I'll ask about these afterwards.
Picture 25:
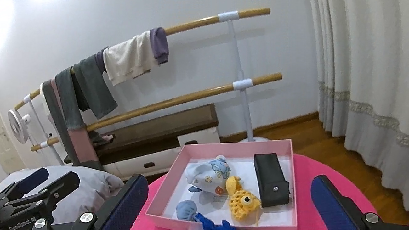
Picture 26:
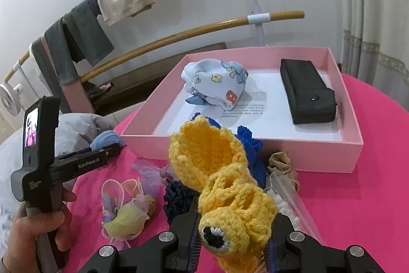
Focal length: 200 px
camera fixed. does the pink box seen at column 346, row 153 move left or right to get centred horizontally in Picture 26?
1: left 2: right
1
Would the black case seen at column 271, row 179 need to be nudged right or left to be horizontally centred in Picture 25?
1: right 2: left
2
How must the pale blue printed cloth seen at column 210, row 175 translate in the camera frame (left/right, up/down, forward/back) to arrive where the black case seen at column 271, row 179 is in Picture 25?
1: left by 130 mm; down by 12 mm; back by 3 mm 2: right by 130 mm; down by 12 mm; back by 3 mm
2
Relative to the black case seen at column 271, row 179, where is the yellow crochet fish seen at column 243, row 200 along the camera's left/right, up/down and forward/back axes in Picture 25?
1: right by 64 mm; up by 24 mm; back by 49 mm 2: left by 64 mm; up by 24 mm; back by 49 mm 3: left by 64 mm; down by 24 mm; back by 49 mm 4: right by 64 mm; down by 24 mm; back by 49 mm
3
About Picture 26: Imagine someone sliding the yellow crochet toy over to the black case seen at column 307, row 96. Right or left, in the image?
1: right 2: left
1
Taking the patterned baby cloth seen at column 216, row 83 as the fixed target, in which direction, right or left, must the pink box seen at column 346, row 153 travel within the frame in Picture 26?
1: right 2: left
2
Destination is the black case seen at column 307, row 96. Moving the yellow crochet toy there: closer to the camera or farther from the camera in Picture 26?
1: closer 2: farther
2
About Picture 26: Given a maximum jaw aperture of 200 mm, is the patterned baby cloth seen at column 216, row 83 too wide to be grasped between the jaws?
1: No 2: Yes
1
